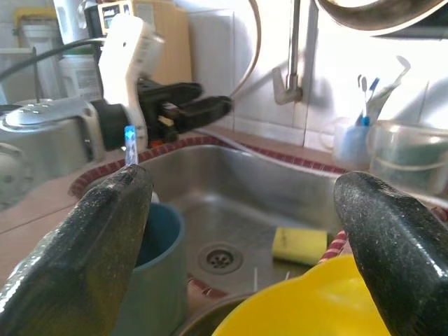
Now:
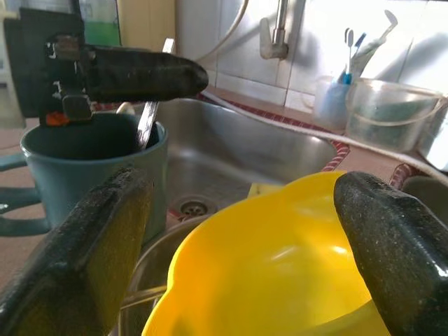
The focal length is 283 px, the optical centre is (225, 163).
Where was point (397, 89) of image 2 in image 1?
[418, 132]
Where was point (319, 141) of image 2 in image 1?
hidden
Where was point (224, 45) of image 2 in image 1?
[239, 92]
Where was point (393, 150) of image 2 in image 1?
[423, 194]
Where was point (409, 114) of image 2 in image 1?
[434, 157]
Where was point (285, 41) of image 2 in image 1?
[299, 85]
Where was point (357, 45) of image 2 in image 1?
[371, 89]
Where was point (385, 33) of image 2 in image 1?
[399, 77]
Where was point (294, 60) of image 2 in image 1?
[309, 102]
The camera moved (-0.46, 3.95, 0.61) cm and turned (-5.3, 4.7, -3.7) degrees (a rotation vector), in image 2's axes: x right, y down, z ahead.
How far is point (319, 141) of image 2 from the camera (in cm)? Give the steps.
In image 1: hidden, so can't triangulate
Depth ≈ 47.7 cm
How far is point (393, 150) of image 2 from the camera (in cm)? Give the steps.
In image 1: (423, 194)
Lens distortion: small
With the camera's turn undone = (423, 194) rotated by (5.3, -4.7, 3.7) degrees = (388, 178)
Parallax in y = 178 - 150 = 28 px
Pixels from centre = 178 - 163 = 15 px
Depth = (focal length · move down - pixels from centre · move ahead) / parallax = (283 · 3.95 - 15 · 0.61) / 28 = (1117.85 - 9.15) / 28 = 1108.7 / 28 = 39.6 cm
